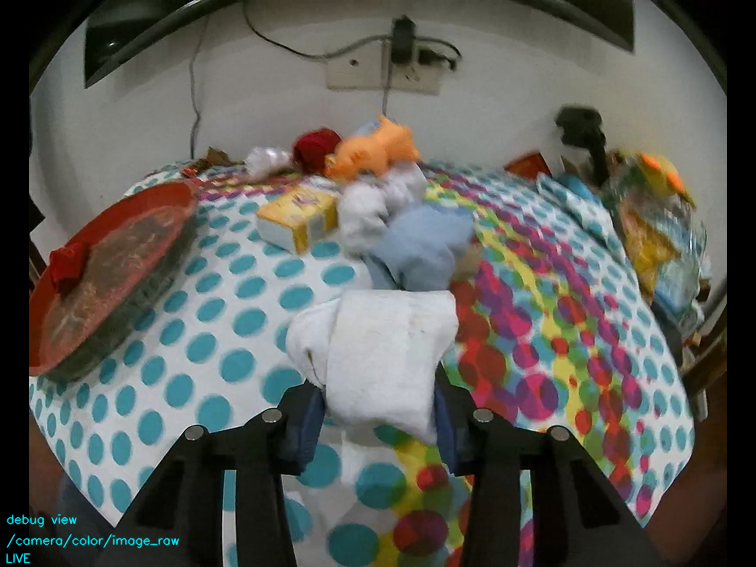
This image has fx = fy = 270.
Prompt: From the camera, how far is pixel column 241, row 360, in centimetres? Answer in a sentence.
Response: From the viewpoint of this photo, pixel column 241, row 360 is 15.0 centimeters away.

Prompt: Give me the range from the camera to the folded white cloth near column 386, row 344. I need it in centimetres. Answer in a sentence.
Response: The distance between the camera and the folded white cloth near column 386, row 344 comes out to 10.1 centimeters.

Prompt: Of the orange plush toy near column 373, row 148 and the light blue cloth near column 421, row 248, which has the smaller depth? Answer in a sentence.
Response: Measured from the camera, the closer of the orange plush toy near column 373, row 148 and the light blue cloth near column 421, row 248 is the light blue cloth.

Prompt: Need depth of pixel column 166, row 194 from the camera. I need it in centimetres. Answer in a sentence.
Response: The estimated depth of pixel column 166, row 194 from the camera is 28.4 centimeters.

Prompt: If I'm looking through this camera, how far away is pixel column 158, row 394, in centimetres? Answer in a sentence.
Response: From the viewpoint of this photo, pixel column 158, row 394 is 12.5 centimeters away.

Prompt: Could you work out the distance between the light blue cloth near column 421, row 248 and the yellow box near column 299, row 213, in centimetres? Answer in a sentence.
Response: The real-world distance between the light blue cloth near column 421, row 248 and the yellow box near column 299, row 213 is approximately 11.4 centimeters.

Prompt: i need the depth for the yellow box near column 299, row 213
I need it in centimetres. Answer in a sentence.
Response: The yellow box near column 299, row 213 sits 21.1 centimeters from the camera.

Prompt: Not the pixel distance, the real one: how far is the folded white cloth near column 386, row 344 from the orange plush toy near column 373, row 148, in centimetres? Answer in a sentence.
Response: The orange plush toy near column 373, row 148 lies at a distance from the folded white cloth near column 386, row 344 of about 17.6 centimeters.

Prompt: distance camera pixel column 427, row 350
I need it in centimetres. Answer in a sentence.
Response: In camera coordinates, pixel column 427, row 350 has a depth of 10.0 centimeters.

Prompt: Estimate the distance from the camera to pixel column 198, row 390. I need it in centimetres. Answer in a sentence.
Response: Looking through the camera, pixel column 198, row 390 is about 13.3 centimeters away.

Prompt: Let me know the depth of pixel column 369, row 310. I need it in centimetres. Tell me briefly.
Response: Pixel column 369, row 310 sits 10.6 centimeters from the camera.

